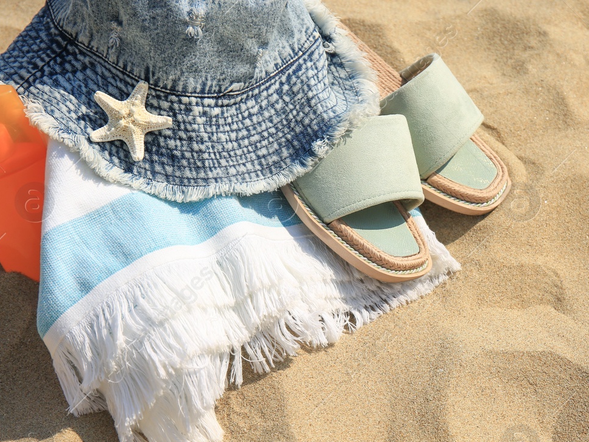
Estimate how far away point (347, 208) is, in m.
1.44
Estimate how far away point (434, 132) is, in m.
1.49
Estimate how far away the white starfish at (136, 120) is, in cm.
139.8
